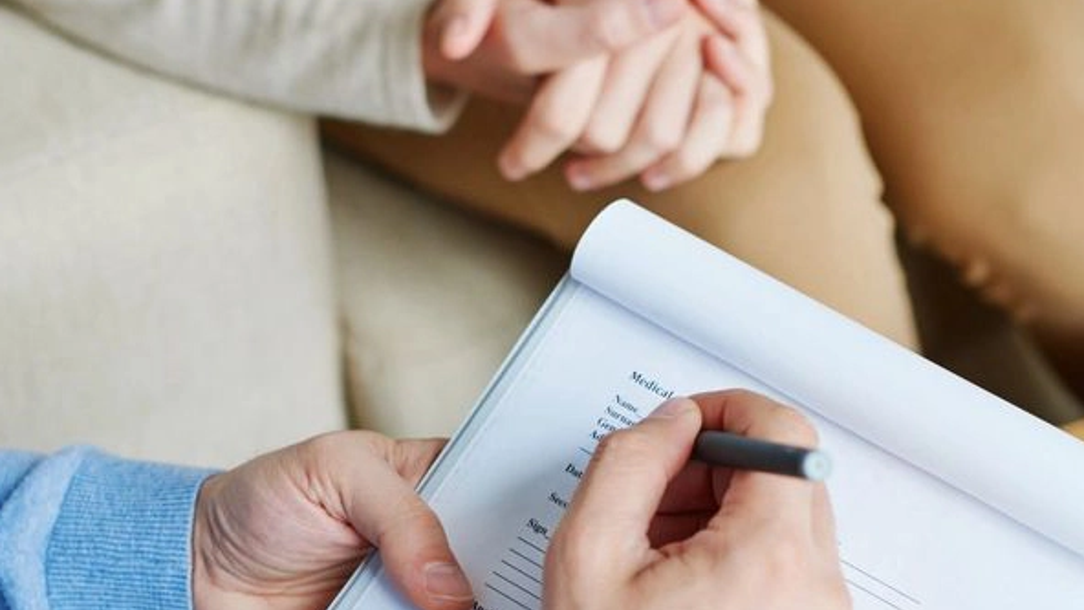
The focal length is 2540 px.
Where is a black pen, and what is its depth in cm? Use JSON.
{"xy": [762, 457], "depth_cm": 83.9}
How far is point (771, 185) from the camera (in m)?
1.26
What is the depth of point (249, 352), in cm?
127.0
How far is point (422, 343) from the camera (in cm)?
135.1
